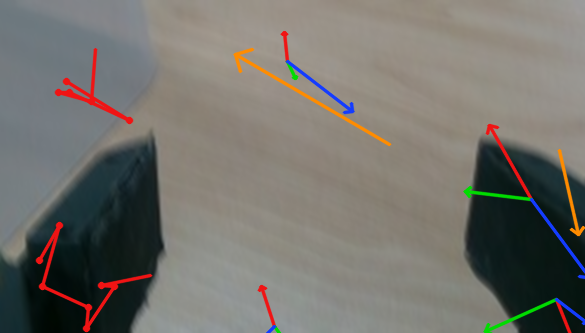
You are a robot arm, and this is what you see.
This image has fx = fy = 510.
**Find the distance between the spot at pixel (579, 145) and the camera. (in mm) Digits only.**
225

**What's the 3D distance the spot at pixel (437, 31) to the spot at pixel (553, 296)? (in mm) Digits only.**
217

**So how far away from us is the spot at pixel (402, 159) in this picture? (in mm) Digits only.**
220

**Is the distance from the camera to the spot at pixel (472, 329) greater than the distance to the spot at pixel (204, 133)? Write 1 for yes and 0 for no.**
0

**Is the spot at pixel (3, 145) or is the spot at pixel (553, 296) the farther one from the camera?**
spot at pixel (3, 145)

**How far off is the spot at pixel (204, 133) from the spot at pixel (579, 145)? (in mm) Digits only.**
163

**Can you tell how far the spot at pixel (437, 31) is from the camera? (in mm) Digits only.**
272

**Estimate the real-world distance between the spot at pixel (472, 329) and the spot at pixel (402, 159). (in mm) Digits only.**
73

